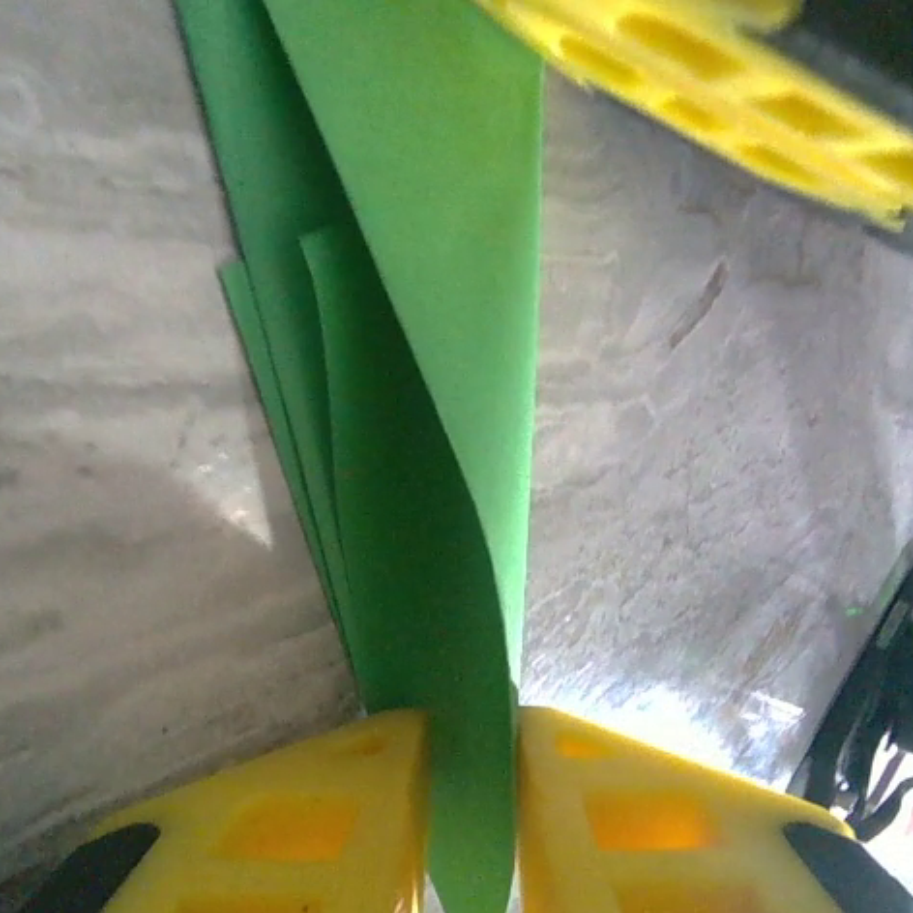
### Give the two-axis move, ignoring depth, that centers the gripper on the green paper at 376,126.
The offset is 0.9 cm left and 7.0 cm up.

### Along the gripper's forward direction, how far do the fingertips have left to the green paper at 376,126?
It's 0.6 cm.

